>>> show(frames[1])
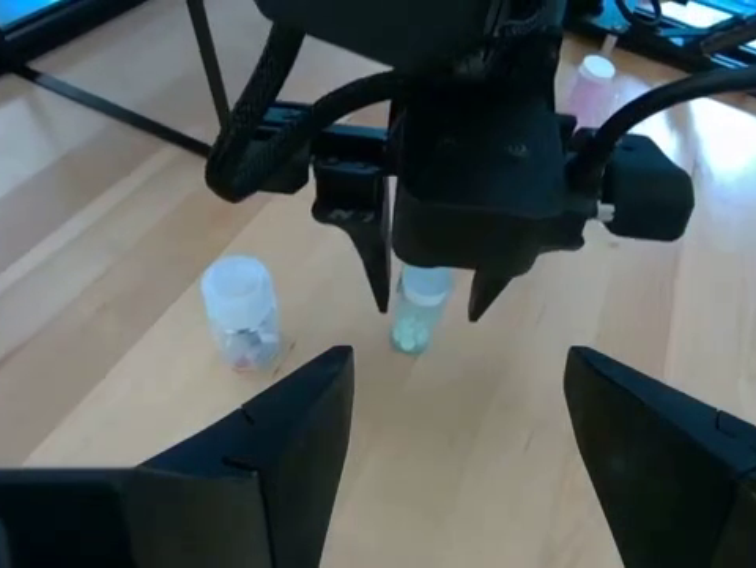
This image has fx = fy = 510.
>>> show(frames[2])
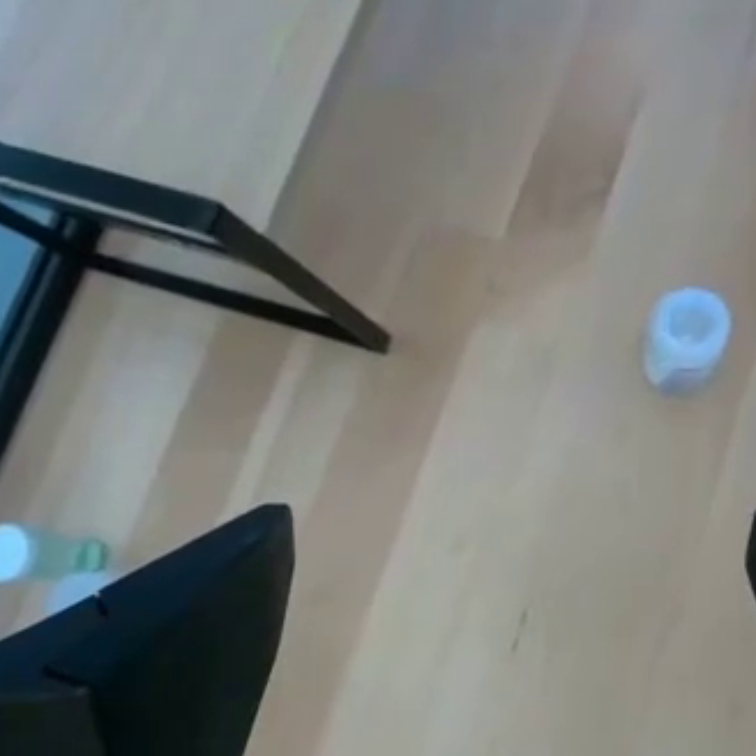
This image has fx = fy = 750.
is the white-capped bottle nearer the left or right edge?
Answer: Right.
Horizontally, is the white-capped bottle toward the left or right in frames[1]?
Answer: Left.
